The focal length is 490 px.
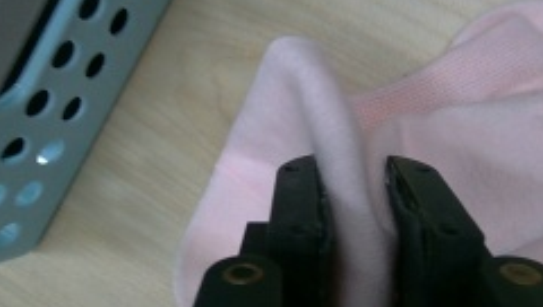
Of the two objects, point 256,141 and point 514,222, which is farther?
point 256,141

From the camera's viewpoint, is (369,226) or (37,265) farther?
(37,265)

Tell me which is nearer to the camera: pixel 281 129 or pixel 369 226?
pixel 369 226

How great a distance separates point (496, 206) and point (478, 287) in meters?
0.073

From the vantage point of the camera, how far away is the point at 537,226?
0.426 ft

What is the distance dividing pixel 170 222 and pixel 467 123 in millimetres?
101

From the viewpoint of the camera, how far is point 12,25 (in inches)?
3.82

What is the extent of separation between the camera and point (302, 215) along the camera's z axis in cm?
8.0

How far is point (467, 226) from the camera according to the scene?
0.240 ft

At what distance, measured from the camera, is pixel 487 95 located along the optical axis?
13.7 cm

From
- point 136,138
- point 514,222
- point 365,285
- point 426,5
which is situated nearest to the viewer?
point 365,285

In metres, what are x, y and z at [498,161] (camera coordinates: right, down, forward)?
(0.062, 0.002, 0.130)

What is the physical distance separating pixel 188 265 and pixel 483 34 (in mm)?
118

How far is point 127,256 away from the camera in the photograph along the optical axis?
173mm

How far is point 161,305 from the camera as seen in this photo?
0.169 metres

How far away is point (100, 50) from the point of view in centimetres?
15.0

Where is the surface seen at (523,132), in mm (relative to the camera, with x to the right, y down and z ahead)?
(67, -6, 126)

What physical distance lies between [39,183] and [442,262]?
0.133m

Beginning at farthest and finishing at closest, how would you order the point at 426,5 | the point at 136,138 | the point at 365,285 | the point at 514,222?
the point at 136,138, the point at 426,5, the point at 514,222, the point at 365,285

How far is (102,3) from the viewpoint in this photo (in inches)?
5.49

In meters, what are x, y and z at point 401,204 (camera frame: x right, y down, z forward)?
(0.023, 0.009, 0.084)

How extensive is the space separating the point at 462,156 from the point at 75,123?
0.118 m

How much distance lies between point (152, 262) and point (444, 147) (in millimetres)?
103
